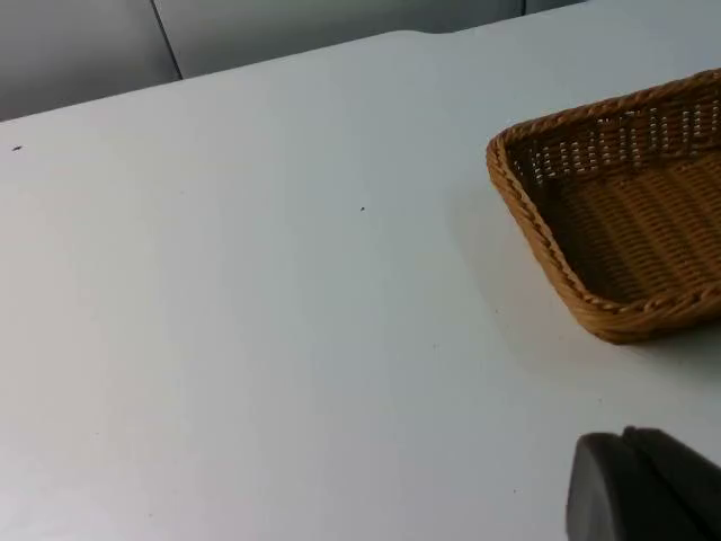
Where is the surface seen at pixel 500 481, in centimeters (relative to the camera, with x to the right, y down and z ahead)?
(8.0, 11.7, 41.0)

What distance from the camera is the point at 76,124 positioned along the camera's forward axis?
75.0 centimetres

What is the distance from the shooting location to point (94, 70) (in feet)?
2.683

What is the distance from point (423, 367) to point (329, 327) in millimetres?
79

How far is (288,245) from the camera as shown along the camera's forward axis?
0.572m

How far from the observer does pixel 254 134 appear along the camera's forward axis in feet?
2.239

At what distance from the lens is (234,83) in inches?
29.56

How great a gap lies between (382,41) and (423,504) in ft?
1.735

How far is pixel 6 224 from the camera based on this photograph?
2.137 feet

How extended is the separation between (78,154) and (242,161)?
18.5 centimetres

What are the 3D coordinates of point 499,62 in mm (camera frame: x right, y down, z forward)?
(135, -221, 696)

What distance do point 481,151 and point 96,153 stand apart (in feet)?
1.270

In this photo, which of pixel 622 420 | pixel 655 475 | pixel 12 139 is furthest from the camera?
pixel 12 139

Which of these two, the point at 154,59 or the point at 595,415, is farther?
the point at 154,59

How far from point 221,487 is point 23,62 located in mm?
604

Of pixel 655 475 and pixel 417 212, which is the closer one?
pixel 655 475

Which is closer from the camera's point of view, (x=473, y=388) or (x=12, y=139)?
(x=473, y=388)

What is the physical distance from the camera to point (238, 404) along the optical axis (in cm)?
47.5

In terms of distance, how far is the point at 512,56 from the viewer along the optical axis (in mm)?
698

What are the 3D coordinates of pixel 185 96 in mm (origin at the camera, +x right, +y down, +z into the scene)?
(-194, -201, 750)

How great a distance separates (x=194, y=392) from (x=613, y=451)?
16.32 inches

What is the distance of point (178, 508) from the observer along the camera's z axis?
43.1cm

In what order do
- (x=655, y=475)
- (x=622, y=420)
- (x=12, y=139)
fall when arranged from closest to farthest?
1. (x=655, y=475)
2. (x=622, y=420)
3. (x=12, y=139)
